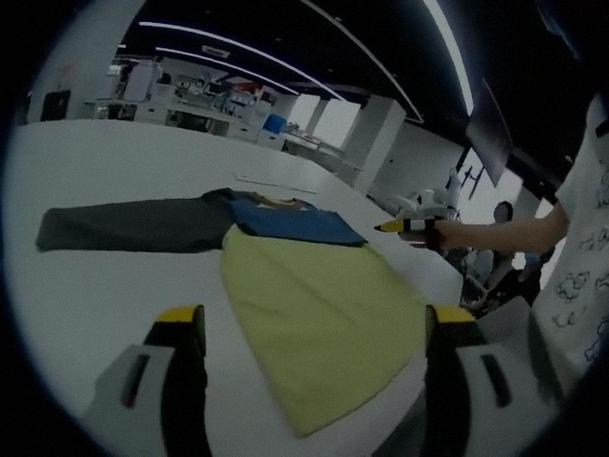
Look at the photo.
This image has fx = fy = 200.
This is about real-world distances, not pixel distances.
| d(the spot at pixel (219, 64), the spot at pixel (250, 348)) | 760 centimeters |
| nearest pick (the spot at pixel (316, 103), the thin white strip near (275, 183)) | the thin white strip near (275, 183) |
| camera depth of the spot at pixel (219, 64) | 456 centimeters |
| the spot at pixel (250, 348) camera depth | 16 centimeters |
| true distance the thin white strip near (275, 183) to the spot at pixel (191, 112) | 205 centimeters |
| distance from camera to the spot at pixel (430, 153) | 439 centimeters |
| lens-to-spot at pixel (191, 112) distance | 173 centimeters |
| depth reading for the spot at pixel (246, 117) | 228 centimeters |
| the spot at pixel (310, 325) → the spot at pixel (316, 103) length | 701 centimeters |
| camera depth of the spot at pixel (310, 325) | 21 centimeters |
